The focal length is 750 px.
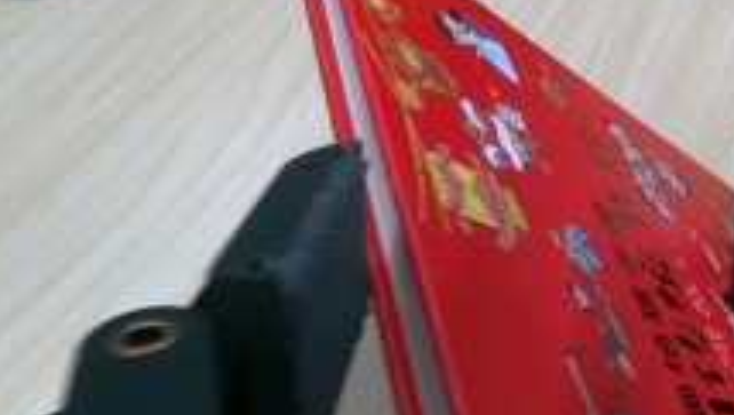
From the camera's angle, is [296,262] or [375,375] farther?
[375,375]

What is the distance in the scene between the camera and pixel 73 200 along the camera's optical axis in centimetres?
33.3

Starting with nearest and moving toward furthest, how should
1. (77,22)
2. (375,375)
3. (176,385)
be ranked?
(176,385) → (375,375) → (77,22)

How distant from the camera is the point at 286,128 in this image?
353mm

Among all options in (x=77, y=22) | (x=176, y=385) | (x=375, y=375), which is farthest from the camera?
(x=77, y=22)

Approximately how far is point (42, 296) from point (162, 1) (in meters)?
0.17

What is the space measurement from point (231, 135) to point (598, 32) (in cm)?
19.9

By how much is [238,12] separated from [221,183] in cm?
11.3

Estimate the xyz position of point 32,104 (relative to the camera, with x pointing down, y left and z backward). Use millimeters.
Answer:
(-48, 151, -365)

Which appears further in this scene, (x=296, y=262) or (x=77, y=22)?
(x=77, y=22)

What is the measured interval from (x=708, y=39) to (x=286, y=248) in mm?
374

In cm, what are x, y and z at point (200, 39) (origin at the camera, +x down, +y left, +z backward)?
(-8.6, 8.2, -38.8)

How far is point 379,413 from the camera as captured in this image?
0.27 meters

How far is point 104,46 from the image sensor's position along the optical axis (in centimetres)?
38.7

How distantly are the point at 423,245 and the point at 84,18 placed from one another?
1.159 ft

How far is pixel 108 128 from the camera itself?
356 mm

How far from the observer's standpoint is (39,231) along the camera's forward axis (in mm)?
326

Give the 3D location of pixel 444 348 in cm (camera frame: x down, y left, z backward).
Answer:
(1.6, -0.9, -8.5)

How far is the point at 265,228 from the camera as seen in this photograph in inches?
3.13

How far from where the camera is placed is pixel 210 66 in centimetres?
37.8

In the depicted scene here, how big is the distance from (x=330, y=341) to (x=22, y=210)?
0.28m

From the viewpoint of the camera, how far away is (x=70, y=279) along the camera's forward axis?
1.023ft
